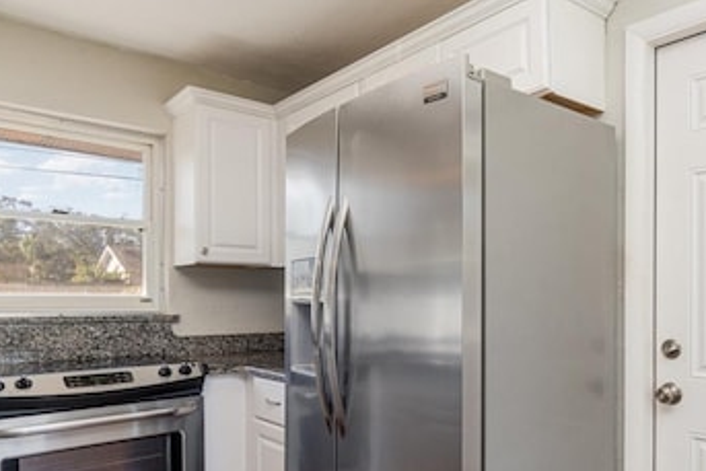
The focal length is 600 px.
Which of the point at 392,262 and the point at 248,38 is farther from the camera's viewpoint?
the point at 248,38

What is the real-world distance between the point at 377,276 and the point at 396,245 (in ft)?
0.38

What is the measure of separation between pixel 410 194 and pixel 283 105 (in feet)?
5.86

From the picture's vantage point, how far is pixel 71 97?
3.17m

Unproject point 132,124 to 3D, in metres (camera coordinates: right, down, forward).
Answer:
(-1.08, -0.53, 3.30)

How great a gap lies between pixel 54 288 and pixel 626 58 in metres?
2.70

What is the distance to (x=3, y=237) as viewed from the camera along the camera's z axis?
119 inches

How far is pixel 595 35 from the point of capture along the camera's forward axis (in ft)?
6.59

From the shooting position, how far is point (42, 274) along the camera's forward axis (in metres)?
3.07

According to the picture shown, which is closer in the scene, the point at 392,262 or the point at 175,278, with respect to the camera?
the point at 392,262

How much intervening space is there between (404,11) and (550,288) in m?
1.59

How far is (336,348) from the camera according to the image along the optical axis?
6.07 ft

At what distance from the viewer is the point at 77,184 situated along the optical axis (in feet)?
10.6

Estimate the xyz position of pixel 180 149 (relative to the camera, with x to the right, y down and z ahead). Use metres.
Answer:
(-0.86, -0.42, 3.31)

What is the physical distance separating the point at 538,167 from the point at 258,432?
1704 millimetres

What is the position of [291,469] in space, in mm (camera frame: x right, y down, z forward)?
(-217, 848, 2137)

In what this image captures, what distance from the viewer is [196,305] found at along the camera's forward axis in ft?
11.1

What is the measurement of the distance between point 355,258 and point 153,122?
1939mm

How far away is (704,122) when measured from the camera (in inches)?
69.9

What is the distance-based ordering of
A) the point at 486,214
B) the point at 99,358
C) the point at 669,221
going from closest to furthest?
1. the point at 486,214
2. the point at 669,221
3. the point at 99,358

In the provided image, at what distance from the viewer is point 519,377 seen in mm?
1554

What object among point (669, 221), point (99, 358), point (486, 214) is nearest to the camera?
point (486, 214)

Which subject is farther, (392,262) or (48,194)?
(48,194)
